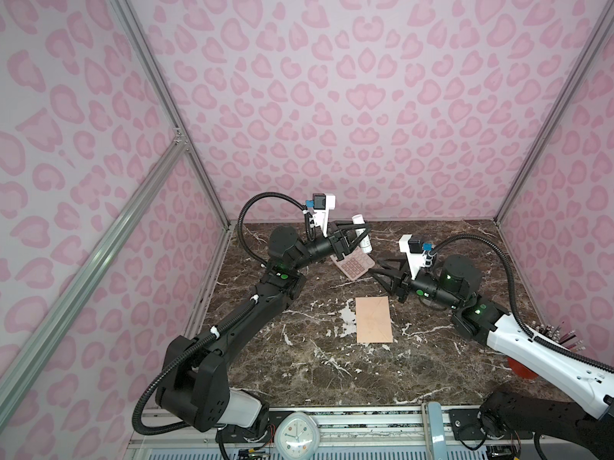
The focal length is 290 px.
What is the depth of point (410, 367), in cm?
84.9
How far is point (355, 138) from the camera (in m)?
0.990
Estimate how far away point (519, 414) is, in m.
0.587
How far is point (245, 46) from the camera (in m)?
0.787
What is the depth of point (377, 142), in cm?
100.2
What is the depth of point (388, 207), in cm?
122.0
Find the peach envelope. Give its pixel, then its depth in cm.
(374, 324), 92.9 cm
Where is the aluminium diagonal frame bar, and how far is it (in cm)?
(54, 327), 51.3 cm
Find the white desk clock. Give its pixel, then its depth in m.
(297, 437), 0.705 m
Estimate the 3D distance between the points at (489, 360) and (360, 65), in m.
0.948
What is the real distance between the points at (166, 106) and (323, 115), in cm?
47.0
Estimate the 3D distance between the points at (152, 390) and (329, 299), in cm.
64.2
